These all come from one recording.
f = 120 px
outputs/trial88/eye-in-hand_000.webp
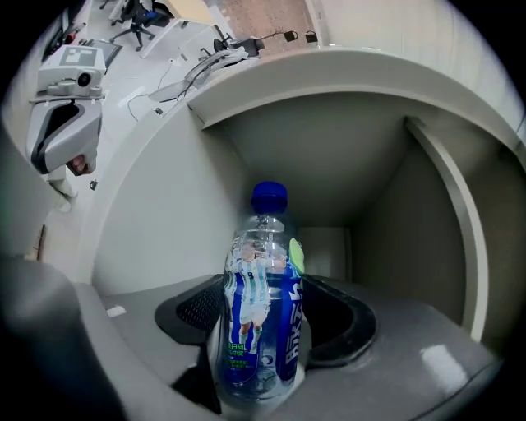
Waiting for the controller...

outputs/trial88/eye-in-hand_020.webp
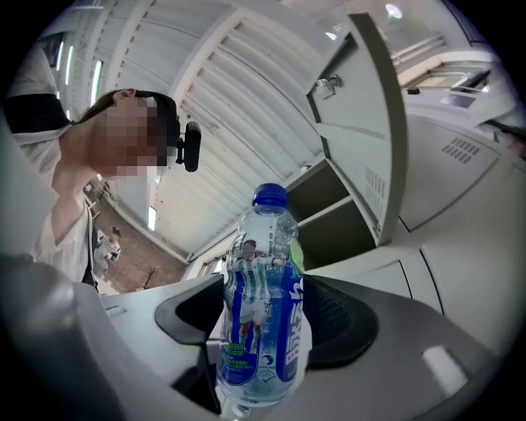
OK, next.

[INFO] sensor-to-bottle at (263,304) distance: 0.082m.
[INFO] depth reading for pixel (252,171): 1.657m.
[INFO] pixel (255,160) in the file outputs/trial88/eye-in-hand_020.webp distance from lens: 1.548m.
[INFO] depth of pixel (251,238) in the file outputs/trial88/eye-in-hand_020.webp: 0.108m.
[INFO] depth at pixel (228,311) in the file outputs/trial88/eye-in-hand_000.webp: 0.074m.
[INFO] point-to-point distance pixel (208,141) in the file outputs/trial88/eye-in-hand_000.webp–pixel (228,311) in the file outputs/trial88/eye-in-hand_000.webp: 0.136m.
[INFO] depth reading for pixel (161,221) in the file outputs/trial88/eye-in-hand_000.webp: 0.061m.
